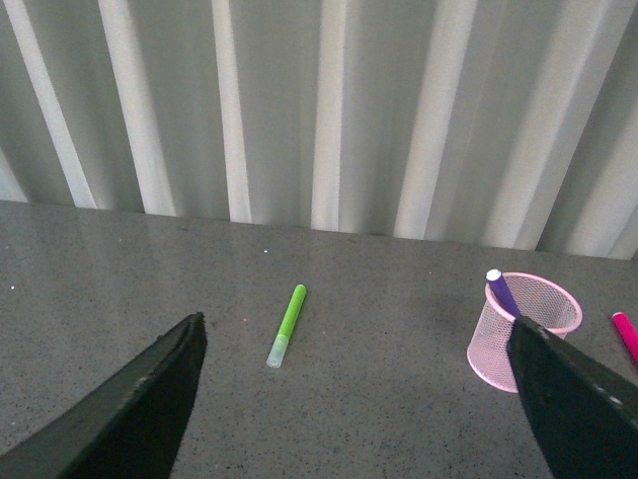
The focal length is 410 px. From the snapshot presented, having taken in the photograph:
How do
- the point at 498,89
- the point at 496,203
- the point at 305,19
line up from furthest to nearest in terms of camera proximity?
the point at 496,203, the point at 498,89, the point at 305,19

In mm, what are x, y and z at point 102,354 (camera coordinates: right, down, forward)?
(-239, 127, 439)

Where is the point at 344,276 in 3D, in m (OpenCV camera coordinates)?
(0.037, 0.055, 0.590)

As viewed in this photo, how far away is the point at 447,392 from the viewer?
16.46 inches

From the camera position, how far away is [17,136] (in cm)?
68.3

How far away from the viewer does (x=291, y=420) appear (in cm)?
38.1

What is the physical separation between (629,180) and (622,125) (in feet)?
0.276

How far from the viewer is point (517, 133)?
2.014 feet

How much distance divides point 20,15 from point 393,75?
0.513 m

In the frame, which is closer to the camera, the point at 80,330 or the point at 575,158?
the point at 80,330

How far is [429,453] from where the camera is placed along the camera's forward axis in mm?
359

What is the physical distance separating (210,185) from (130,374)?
675mm

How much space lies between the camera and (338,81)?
557mm

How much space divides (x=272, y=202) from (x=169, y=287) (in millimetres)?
238

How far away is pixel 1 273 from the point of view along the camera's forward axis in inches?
21.91

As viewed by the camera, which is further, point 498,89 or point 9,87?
point 9,87

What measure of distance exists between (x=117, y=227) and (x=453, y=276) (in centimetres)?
55.3

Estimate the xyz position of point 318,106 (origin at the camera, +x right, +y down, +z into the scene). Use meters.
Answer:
(-0.001, -0.195, 0.598)

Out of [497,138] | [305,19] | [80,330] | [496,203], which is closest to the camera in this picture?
[80,330]

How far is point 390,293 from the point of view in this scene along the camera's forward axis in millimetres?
561

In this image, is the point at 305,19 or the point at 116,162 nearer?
the point at 305,19

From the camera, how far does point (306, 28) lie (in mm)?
555

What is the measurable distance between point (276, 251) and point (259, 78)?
25.9 cm
